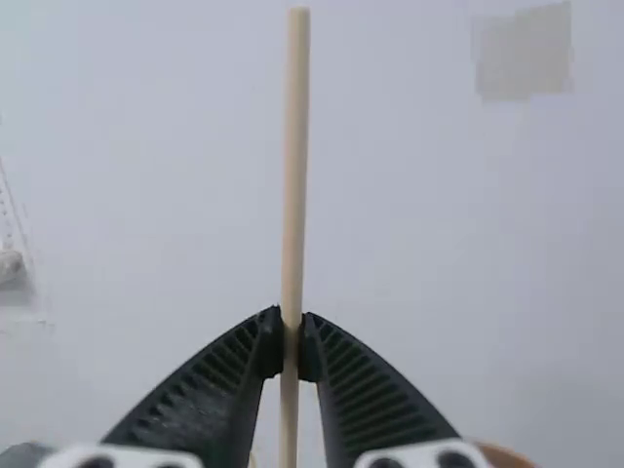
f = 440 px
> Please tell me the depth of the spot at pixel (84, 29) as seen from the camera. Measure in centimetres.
Roughly 37.3 centimetres.
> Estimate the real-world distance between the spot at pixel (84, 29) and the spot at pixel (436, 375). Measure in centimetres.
Roughly 41.6 centimetres.
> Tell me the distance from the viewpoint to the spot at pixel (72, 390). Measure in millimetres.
Roughly 528 millimetres.
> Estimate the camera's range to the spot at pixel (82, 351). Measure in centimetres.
Roughly 50.1 centimetres.
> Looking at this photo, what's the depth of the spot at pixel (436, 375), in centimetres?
Roughly 37.6 centimetres.
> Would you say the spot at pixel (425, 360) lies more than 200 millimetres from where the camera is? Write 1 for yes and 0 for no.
1
